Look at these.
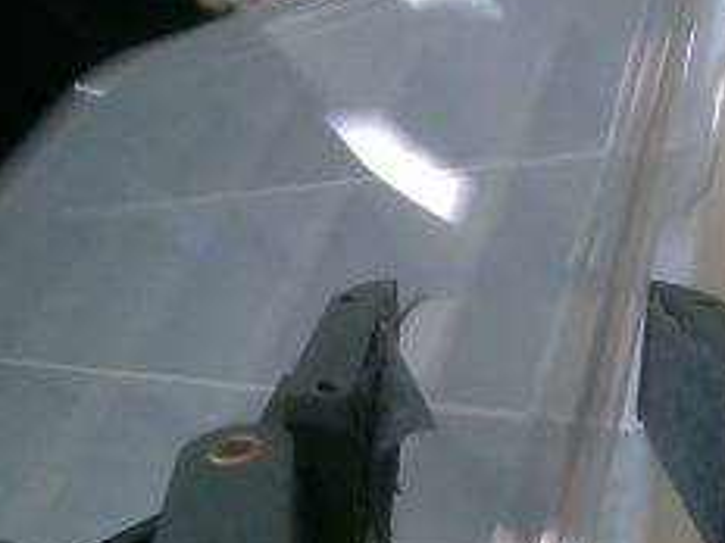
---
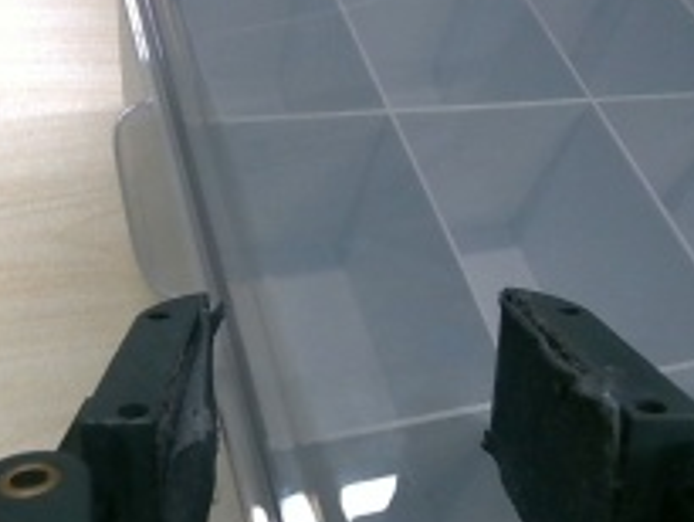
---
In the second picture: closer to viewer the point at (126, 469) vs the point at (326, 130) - the point at (126, 469)
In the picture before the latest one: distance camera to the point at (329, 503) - 8 cm
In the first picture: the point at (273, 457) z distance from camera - 7 cm
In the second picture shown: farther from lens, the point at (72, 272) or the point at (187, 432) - the point at (72, 272)
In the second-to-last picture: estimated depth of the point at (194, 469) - 7 cm
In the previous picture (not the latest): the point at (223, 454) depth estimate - 7 cm
